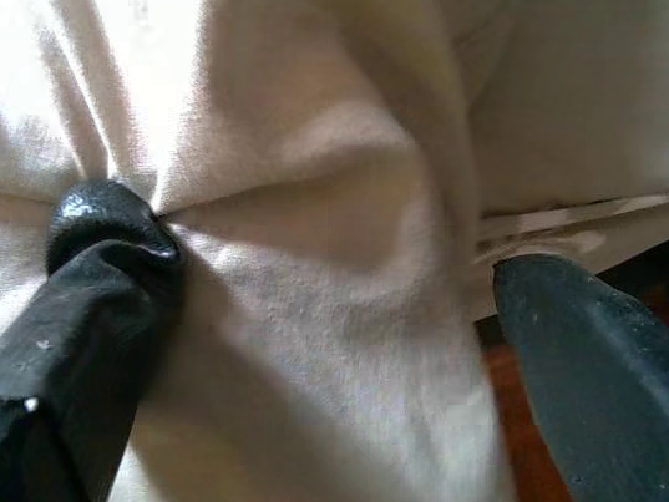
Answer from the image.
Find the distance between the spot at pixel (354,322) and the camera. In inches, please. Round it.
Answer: 4 in
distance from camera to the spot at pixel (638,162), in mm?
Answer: 221 mm
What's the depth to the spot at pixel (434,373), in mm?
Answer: 106 mm
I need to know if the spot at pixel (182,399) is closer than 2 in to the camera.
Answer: no
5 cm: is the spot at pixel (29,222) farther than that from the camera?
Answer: yes
